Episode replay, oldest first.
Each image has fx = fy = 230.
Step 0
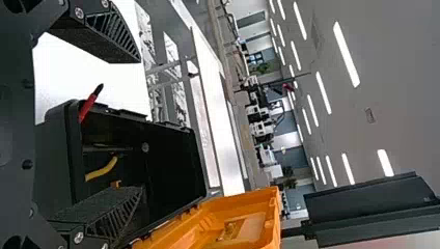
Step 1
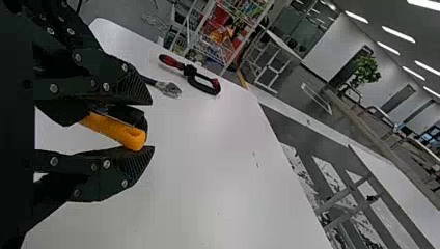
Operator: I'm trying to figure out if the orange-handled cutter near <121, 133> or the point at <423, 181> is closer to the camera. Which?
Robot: orange-handled cutter near <121, 133>
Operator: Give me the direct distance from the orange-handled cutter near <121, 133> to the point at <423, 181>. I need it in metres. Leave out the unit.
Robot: 7.25
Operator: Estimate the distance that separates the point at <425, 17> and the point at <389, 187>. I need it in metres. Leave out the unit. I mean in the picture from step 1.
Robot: 5.27
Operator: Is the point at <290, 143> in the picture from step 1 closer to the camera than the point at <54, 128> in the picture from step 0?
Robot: no
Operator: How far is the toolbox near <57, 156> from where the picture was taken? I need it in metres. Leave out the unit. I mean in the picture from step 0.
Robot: 0.24
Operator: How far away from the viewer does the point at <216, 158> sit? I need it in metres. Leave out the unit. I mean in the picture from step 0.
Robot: 1.29
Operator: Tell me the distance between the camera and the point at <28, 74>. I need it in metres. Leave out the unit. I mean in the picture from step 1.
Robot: 0.09
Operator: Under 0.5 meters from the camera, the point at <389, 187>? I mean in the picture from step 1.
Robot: no
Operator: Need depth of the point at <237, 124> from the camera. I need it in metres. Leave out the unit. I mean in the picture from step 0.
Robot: 6.81
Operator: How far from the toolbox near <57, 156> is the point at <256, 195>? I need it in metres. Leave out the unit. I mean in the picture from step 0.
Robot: 0.41
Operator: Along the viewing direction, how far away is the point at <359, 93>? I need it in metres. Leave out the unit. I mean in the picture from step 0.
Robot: 4.10
